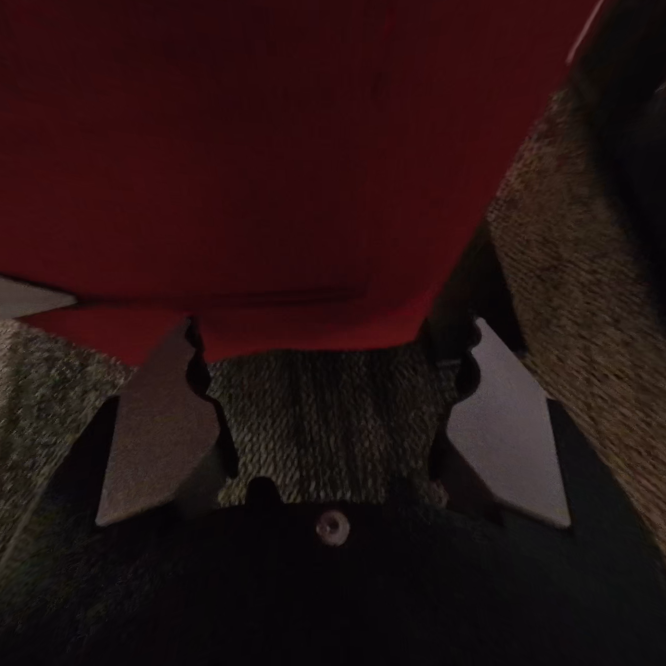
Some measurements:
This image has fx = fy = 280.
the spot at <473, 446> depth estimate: 6.8 centimeters
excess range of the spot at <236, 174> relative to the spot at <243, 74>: 2.1 centimeters
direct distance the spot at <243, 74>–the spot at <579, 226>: 35.4 centimeters
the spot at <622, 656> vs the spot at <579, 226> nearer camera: the spot at <622, 656>
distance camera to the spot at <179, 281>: 13.0 centimeters
